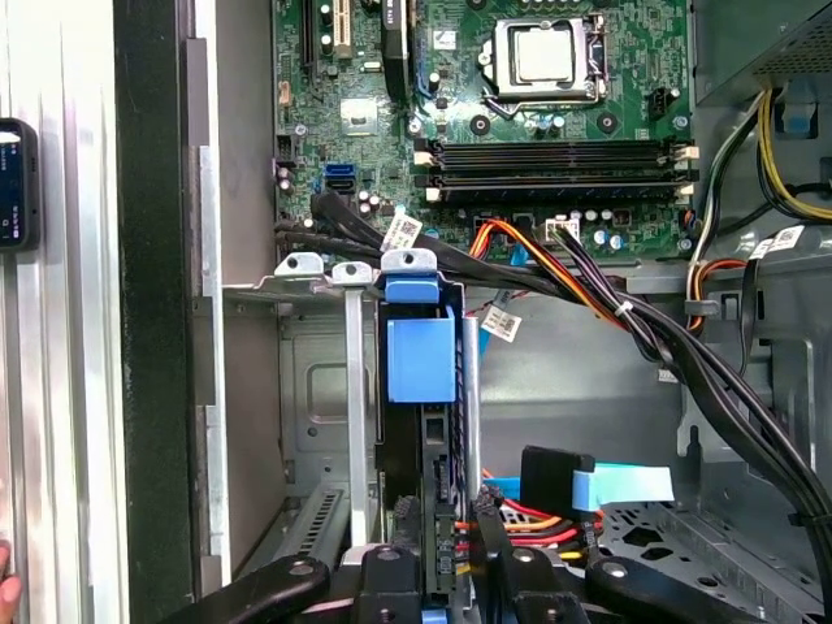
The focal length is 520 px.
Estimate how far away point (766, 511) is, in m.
0.254
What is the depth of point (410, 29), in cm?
24.7
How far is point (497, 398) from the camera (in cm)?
31.9
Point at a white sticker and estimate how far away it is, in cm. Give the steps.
Position in the image: (501, 324)
Edges: (487, 316), (517, 331)
Size in the image = sqrt((517 - 487)**2 + (331 - 316)**2) = 34 px
True size ~ 1.8 cm
Distance = focal length * true size / size in the image = 520 * 1.8 / 34 = 27.5 cm
